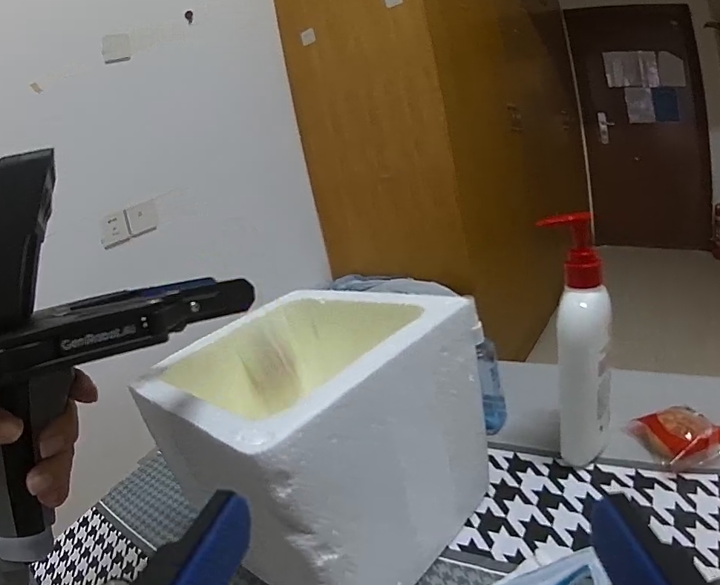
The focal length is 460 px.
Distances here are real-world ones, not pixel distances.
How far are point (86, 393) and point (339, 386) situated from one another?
0.14 metres

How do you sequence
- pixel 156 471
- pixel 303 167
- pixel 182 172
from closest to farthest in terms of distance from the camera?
pixel 156 471 < pixel 182 172 < pixel 303 167

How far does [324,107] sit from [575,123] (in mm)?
2424

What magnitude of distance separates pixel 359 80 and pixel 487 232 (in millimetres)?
702

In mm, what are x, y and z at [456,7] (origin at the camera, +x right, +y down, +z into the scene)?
(302, -1049, 1388)

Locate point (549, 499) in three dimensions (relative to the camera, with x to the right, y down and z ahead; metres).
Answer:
(0.141, 0.154, 0.294)

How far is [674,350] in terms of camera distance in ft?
5.62

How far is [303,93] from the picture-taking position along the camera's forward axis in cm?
156.3

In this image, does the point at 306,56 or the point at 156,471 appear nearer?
the point at 156,471

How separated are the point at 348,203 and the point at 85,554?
1438 millimetres

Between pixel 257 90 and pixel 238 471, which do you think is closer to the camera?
pixel 238 471

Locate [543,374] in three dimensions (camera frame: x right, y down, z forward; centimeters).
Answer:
(20.2, 8.7, 46.5)

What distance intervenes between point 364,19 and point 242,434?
1.50 m

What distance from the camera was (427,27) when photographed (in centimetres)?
122.5

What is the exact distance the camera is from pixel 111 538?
1.187 feet

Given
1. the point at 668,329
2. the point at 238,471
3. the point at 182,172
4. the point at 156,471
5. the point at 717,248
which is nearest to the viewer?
the point at 238,471

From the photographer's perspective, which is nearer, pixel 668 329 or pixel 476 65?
pixel 476 65

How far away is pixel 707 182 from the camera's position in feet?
8.88

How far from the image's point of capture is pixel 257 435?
0.607 ft

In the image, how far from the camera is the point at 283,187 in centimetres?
159.5

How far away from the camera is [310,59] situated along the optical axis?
1493mm

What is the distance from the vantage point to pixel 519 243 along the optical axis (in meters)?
1.86

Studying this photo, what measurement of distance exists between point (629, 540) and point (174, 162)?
1391 millimetres
